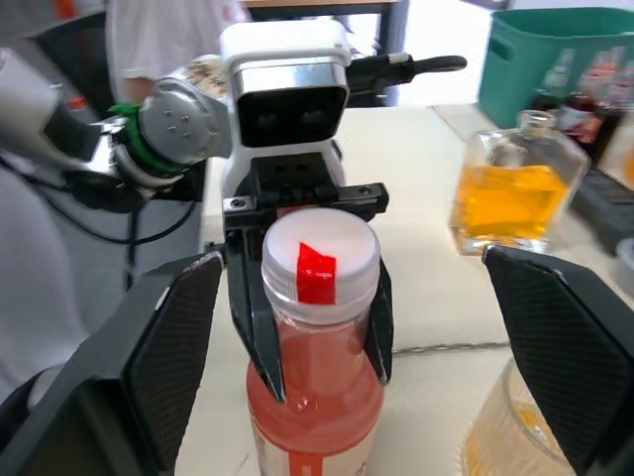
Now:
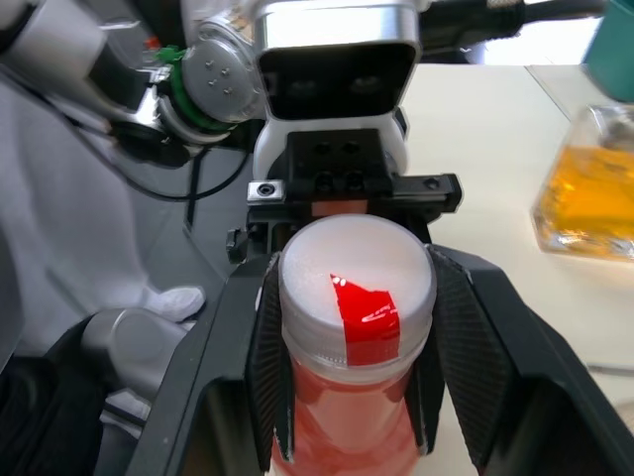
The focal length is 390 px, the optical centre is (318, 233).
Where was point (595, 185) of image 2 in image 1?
[490, 195]
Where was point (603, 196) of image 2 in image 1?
[498, 203]
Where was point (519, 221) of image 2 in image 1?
[439, 233]
